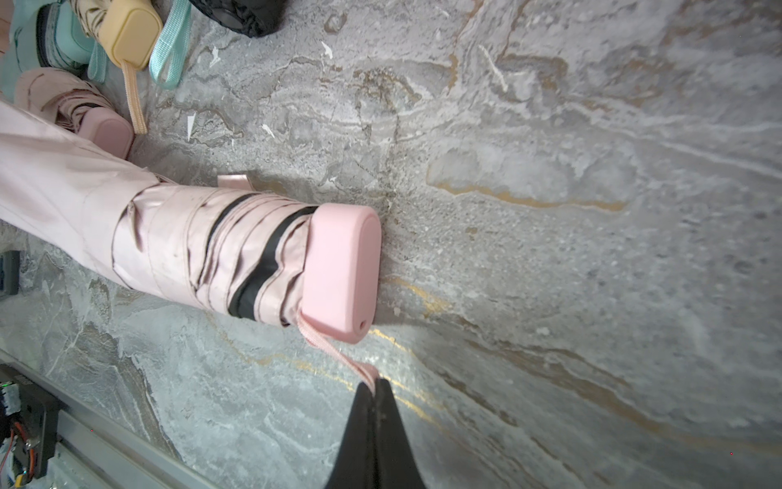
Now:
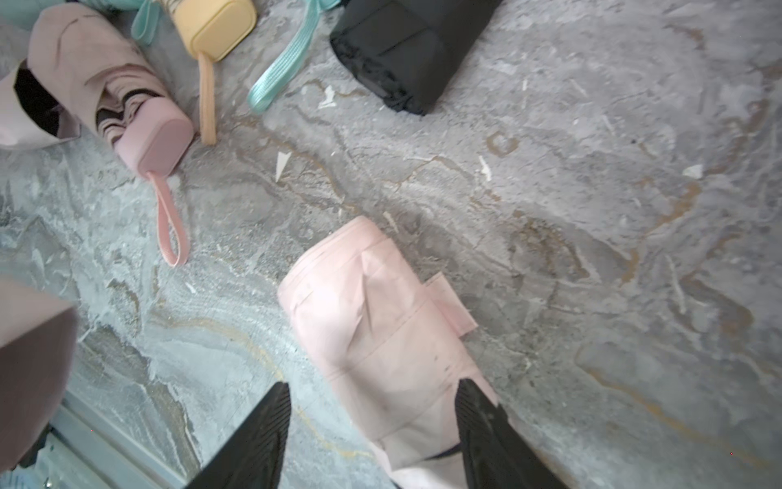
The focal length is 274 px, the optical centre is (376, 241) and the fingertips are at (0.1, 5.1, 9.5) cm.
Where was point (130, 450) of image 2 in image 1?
[112, 433]
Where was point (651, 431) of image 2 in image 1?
[507, 219]
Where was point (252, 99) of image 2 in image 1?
[154, 76]
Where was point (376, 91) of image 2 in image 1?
[234, 26]
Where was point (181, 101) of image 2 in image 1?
[124, 112]
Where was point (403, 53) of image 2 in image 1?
out of view
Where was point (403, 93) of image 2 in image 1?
[250, 16]
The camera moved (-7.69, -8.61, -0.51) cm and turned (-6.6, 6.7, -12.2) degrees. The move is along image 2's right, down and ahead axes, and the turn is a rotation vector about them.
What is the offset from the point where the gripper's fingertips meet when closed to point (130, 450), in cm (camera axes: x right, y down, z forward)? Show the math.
In image 1: (112, 433)
Lens distortion: small
Without the rotation = (112, 433) rotated by (6.6, -6.7, 12.2) degrees = (27, 346)
Parallax in y = 346 - 450 = -104 px
Pixels from centre = 346 - 241 = 105 px
Depth = (focal length · move down - pixels from centre · move ahead) / parallax = (274 · (-8.61) - 105 · (-0.51)) / (-104) = (-2359.14 - (-53.55)) / (-104) = -2305.59 / (-104) = 22.2 cm
Right of the camera ≈ -19.9 cm
Down from the camera ≈ 15.9 cm
From the fingertips = (right, down, depth) - fingertips = (-19.9, 15.9, 22.2) - (0.1, 5.1, 9.5) = (-20.0, 10.8, 12.7) cm
Between the fingers? no
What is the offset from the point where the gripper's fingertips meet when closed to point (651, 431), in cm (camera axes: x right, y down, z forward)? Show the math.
In image 1: (507, 219)
Lens distortion: small
Without the rotation = (507, 219) rotated by (6.6, -6.7, 12.2) degrees = (476, 213)
Parallax in y = 213 - 431 = -218 px
Pixels from centre = 213 - 241 = -28 px
Depth = (focal length · move down - pixels from centre · move ahead) / parallax = (274 · (-8.61) - (-28) · (-0.51)) / (-218) = (-2359.14 - 14.28) / (-218) = -2373.42 / (-218) = 10.9 cm
Right of the camera ≈ 11.0 cm
Down from the camera ≈ 7.1 cm
From the fingertips = (right, down, depth) - fingertips = (11.0, 7.1, 10.9) - (0.1, 5.1, 9.5) = (10.9, 2.0, 1.4) cm
Between the fingers? no
